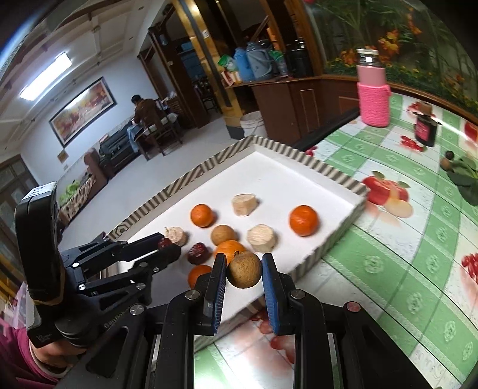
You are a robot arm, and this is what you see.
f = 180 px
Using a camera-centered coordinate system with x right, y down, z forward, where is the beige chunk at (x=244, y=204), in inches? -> (0.2, -0.4, 9.0)
